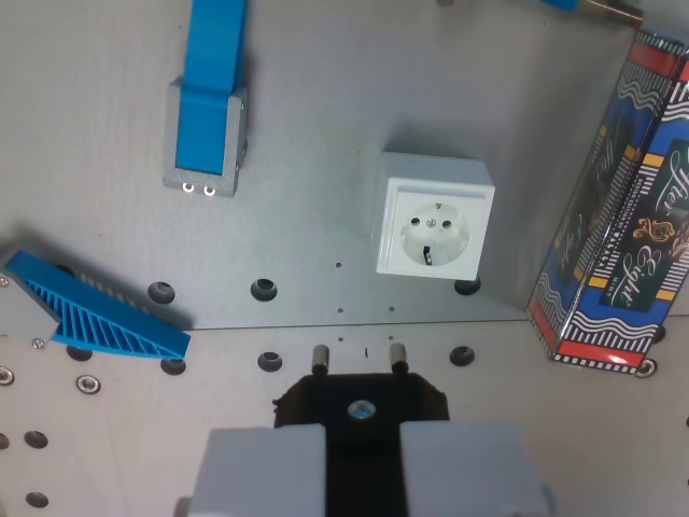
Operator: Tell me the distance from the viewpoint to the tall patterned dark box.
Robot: Looks like 14.2 inches.
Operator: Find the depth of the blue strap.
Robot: The depth is 13.9 inches.
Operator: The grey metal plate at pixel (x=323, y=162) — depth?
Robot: Approximately 15.9 inches.
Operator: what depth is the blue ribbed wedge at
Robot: 16.5 inches, roughly.
